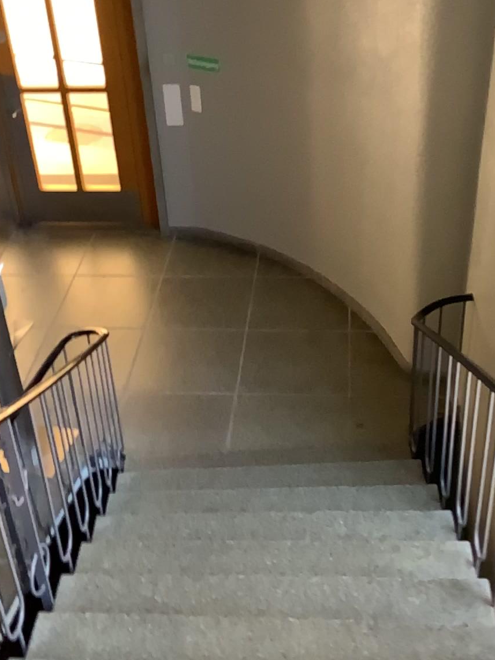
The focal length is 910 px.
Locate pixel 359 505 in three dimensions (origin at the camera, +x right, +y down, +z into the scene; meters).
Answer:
(0.52, 0.81, 4.30)

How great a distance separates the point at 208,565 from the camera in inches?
144

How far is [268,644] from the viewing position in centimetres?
302

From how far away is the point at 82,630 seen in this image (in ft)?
10.4

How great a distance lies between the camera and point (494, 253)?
404cm

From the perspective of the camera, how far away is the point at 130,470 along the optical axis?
15.8 ft

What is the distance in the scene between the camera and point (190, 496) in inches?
175

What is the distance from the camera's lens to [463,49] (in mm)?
4594

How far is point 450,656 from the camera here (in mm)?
2927

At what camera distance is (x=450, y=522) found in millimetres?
4089
